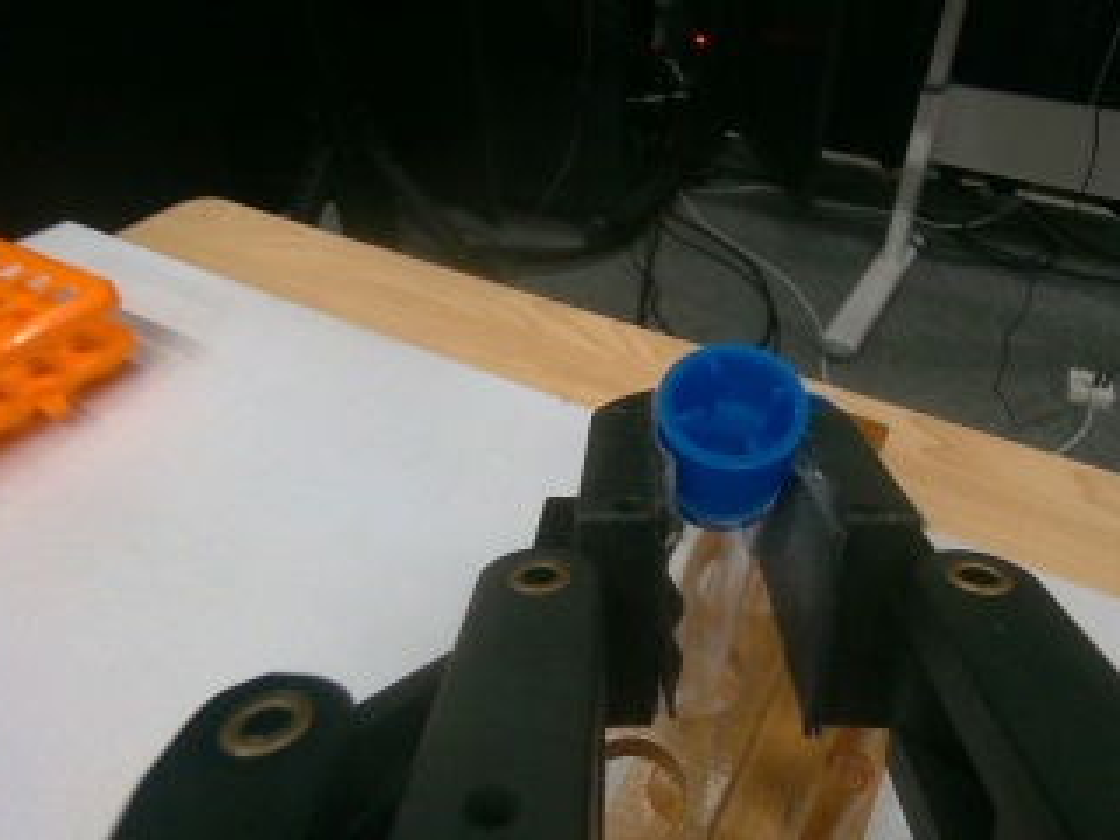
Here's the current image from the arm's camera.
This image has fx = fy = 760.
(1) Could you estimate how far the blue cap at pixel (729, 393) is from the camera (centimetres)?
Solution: 9.0 cm
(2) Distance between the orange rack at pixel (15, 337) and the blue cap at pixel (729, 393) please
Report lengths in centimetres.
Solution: 38.0 cm
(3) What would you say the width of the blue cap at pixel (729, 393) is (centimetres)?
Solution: 1.5 cm
